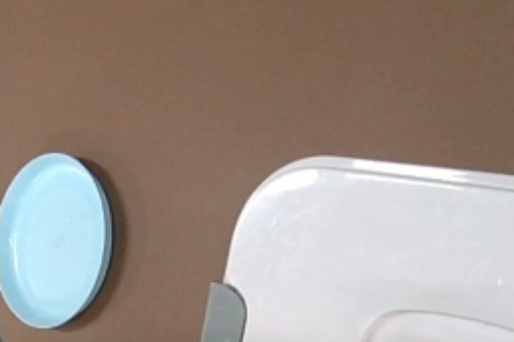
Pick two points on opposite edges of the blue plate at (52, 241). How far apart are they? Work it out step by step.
Actual span ≈ 18.1 cm
Opposite edges: (52, 154), (52, 327)
Span in the image = 327 - 154 = 173 px
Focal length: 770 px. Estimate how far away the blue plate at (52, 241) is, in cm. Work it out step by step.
Distance = focal length * actual span / span in the image = 770 * 18.1 / 173 = 80.6 cm
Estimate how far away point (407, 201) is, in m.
0.402
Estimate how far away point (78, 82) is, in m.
0.828
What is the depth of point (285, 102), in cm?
64.3
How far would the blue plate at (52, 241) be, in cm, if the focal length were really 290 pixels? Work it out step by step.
Distance = focal length * actual span / span in the image = 290 * 18.1 / 173 = 30.3 cm
